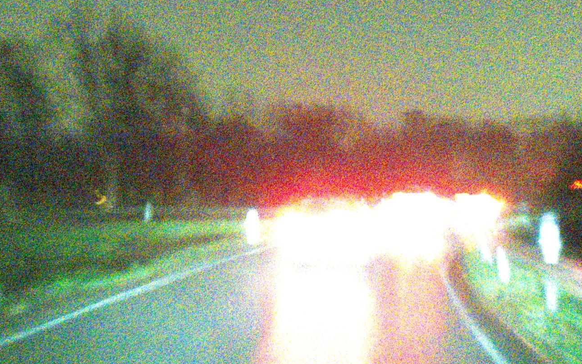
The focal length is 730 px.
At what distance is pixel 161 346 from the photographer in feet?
24.5

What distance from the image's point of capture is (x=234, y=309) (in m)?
9.89

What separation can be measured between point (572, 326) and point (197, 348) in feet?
14.1

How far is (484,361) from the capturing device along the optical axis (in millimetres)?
7018

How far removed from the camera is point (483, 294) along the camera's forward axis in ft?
37.9

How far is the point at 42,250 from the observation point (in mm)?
25014

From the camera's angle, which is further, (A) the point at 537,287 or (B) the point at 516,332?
(A) the point at 537,287

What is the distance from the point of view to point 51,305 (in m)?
10.3

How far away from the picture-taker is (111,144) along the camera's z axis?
55.2m

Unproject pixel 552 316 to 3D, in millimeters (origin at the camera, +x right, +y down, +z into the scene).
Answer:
(3340, 1635, 9110)

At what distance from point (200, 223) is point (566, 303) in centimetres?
2826

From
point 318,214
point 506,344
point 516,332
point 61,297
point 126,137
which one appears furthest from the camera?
point 126,137

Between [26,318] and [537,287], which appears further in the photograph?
[537,287]

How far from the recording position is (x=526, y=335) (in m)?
8.25

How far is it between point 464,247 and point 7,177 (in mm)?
50338

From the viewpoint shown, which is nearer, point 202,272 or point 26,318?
point 26,318

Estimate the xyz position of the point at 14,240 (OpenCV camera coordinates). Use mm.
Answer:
(-10179, 2062, 27352)

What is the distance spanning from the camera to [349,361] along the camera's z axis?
6.94 meters

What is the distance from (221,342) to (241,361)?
1014mm

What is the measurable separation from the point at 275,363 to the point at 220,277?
689cm

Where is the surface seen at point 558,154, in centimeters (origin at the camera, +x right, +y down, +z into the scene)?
(949, -92, 2538)

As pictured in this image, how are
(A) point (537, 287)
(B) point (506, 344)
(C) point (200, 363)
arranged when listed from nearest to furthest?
(C) point (200, 363), (B) point (506, 344), (A) point (537, 287)

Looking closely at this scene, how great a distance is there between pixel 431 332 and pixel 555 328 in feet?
4.71
